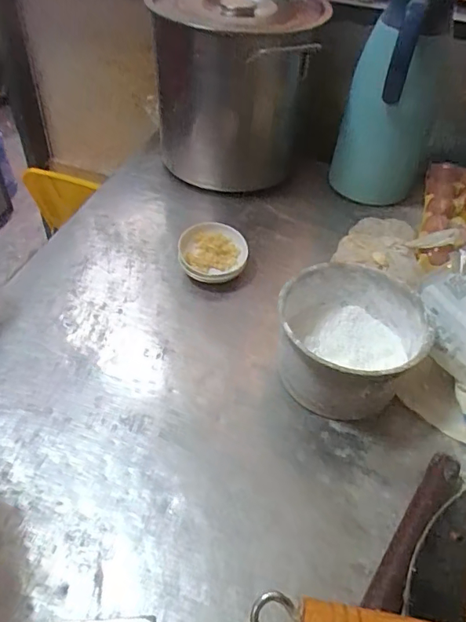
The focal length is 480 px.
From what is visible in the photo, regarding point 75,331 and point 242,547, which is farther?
point 75,331

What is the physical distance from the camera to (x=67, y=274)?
63.7cm

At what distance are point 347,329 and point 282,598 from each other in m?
0.33

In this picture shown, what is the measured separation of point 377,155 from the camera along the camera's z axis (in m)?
1.16

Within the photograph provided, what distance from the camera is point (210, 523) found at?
1.439 ft

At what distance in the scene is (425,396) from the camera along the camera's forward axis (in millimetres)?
562

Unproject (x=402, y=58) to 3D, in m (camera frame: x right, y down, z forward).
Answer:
(0.283, -0.420, 0.803)

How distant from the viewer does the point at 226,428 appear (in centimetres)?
50.1

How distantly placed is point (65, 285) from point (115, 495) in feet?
0.94

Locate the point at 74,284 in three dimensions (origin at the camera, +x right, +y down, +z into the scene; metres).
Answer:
(-0.206, -0.034, 0.624)

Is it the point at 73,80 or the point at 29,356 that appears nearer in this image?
the point at 29,356

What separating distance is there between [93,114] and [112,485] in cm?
83.1

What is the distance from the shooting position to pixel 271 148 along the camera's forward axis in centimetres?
79.1

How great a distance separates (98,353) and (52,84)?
2.419ft

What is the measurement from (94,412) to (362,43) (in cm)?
72.6

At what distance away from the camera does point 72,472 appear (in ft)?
1.50

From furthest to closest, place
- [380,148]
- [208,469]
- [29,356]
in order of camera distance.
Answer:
[380,148] → [29,356] → [208,469]

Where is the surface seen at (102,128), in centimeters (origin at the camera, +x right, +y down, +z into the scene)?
(-28.0, -39.1, 103.4)

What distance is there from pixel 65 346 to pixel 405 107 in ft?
2.61

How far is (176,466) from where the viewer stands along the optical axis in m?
0.47

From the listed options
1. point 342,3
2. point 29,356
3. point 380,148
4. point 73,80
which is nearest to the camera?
point 29,356

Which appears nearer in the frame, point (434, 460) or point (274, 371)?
point (434, 460)

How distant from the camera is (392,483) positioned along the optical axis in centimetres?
46.6
